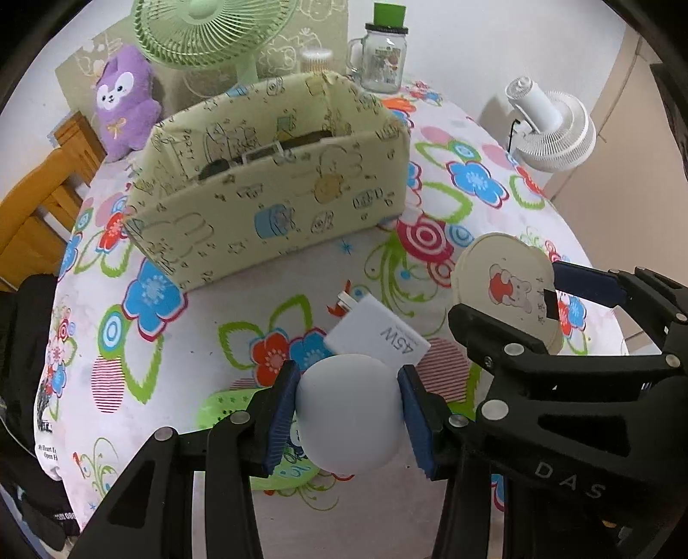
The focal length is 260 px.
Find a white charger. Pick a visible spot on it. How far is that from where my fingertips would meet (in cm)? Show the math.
Where the fingertips would meet: pixel (346, 368), depth ≈ 13.1 cm
White charger: pixel (379, 336), depth ≈ 16.5 cm
Forward = object depth − fingertip depth = 16.5 − 13.1 = 3.4 cm
Right of the fingertips ≈ 2.1 cm
Down from the fingertips ≈ -1.2 cm
Distance = √(forward² + right² + down²) = √(3.4² + 2.1² + (-1.2)²) = 4.2 cm
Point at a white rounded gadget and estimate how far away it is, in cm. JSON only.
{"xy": [349, 413], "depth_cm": 9.8}
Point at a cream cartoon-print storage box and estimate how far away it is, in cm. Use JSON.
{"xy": [275, 189], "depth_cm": 14.5}
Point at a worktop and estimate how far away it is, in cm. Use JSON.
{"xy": [267, 283], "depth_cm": 20.6}
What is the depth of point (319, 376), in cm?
10.6
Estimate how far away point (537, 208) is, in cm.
26.1
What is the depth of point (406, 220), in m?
0.236
